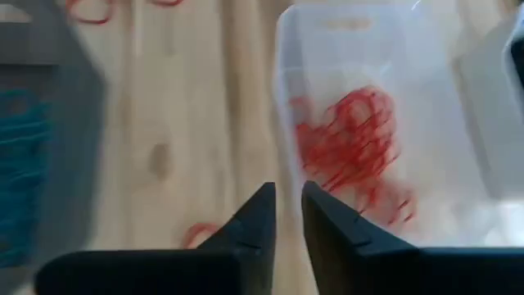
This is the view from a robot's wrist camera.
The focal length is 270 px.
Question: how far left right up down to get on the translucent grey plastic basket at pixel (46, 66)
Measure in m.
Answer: 0.217 m left and 0.040 m up.

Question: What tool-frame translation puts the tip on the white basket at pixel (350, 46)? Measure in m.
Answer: 0.084 m right, 0.058 m up and 0.230 m forward.

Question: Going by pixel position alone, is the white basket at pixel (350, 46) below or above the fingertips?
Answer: Above.

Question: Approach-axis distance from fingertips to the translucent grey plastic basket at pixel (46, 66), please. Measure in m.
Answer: Approximately 0.159 m.

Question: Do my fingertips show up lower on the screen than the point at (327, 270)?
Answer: No.

